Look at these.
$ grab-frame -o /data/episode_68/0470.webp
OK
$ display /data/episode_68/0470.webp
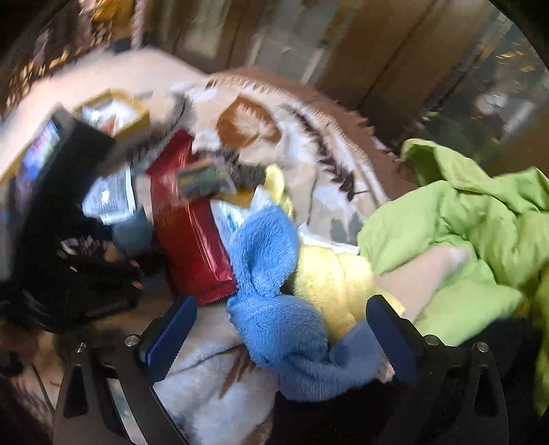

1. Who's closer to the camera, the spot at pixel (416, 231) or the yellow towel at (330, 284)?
The yellow towel at (330, 284)
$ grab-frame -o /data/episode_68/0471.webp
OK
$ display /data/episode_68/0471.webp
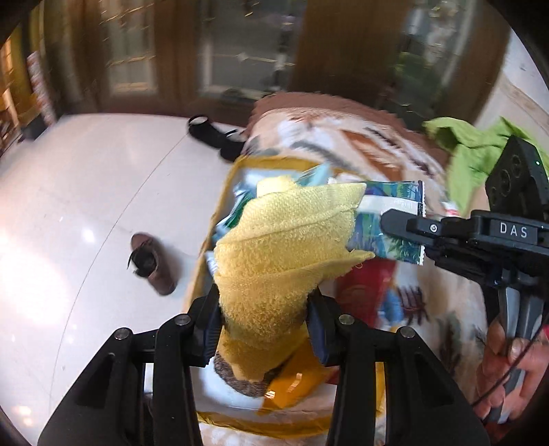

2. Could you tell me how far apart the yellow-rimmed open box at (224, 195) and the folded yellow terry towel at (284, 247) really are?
15.0 centimetres
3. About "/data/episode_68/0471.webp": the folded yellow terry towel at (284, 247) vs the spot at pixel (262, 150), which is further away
The spot at pixel (262, 150)
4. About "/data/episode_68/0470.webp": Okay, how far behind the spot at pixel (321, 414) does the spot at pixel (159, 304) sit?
4.5 centimetres
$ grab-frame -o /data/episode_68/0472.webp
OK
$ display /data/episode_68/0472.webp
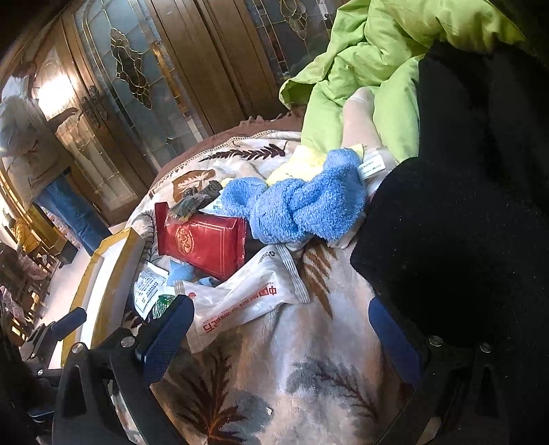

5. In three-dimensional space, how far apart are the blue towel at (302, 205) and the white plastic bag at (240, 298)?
9.5 centimetres
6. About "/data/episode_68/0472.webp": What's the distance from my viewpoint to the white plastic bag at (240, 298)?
17.9 centimetres
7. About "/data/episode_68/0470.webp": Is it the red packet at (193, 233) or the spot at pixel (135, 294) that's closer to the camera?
The spot at pixel (135, 294)
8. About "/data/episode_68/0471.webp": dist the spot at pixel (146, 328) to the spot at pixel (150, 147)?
86.3 centimetres
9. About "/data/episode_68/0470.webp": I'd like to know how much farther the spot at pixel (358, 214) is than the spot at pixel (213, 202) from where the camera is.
13.5 centimetres
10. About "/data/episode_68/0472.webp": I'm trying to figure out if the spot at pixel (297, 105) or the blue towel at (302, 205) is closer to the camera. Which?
The blue towel at (302, 205)
